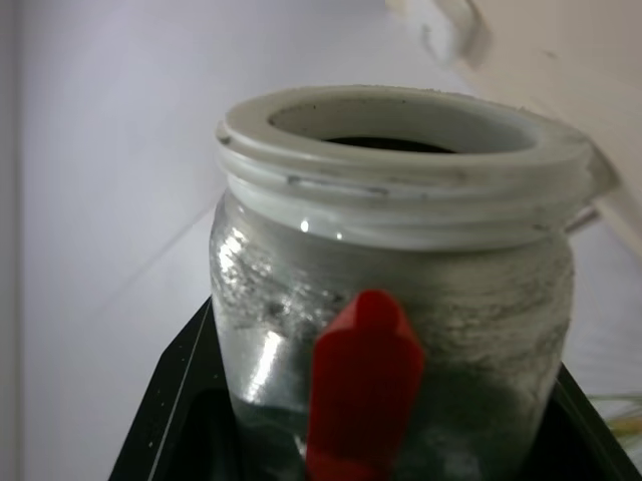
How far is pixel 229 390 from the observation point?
0.060 metres

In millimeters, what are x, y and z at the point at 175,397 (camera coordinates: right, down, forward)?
(-21, 23, 58)

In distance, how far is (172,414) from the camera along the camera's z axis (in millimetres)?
56

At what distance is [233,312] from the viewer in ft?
0.206

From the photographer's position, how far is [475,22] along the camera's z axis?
36.6cm

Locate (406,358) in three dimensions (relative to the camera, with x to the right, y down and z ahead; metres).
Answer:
(0.013, 0.018, 0.060)

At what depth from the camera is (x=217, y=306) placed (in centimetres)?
6.5

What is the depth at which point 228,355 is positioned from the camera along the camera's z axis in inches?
2.45

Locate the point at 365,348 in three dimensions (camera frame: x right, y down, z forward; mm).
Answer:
(7, 16, 59)

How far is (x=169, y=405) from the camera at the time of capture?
0.187 ft

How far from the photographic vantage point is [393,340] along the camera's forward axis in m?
0.059

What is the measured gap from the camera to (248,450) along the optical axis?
61mm
